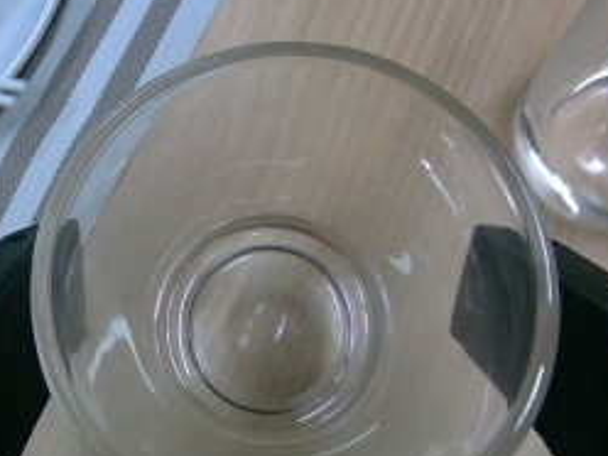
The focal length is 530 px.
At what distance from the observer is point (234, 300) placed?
16.0 centimetres

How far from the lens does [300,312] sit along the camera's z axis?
6.32 inches

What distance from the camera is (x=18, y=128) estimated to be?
19.4 cm

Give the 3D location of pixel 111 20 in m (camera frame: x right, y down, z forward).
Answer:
(-0.078, -0.085, 0.208)

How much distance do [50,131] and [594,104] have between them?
196 millimetres

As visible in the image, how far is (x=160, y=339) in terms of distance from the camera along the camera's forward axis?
152 mm

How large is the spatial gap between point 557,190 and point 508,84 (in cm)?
4.2

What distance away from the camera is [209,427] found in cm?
13.9

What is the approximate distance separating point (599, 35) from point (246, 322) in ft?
0.527

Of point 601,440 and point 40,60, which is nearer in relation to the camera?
point 601,440

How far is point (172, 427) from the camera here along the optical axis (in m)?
0.134

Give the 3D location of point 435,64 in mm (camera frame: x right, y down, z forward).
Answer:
(47, -60, 205)

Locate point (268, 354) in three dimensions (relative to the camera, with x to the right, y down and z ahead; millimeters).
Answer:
(-11, 37, 156)

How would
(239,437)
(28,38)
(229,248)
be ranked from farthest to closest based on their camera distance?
(28,38)
(229,248)
(239,437)

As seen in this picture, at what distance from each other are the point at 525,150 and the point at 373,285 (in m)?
0.076

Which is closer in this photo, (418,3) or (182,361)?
(182,361)

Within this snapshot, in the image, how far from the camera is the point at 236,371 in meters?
0.153

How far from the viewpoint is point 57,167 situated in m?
0.190

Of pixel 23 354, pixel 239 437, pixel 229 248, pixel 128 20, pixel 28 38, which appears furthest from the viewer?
pixel 128 20

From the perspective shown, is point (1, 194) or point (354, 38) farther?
point (354, 38)

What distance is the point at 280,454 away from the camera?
0.443ft

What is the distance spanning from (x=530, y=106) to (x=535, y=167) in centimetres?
2.2
